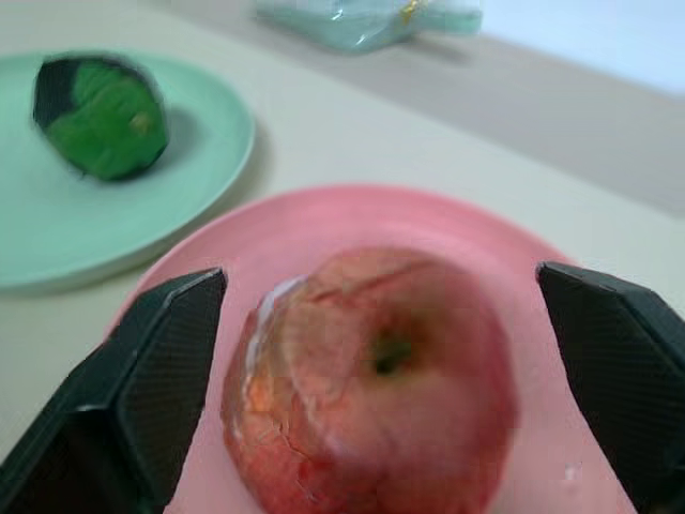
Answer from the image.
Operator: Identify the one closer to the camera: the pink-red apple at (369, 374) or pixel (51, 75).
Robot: the pink-red apple at (369, 374)
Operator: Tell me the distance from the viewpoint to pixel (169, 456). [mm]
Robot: 69 mm
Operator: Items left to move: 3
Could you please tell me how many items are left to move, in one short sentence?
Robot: There are 3 items left to move.
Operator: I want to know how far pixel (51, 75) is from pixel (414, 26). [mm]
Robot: 307 mm
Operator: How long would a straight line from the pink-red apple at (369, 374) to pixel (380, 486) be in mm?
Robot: 24 mm
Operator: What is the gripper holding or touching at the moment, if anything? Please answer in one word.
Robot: Nothing
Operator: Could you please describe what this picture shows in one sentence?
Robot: A robot gripper's two dark fingers are positioned over a pink plate with a red, apple-like object on it, while a light green plate holding a green and black lump sits behind it on a pale surface.
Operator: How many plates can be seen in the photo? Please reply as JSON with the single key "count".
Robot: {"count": 2}
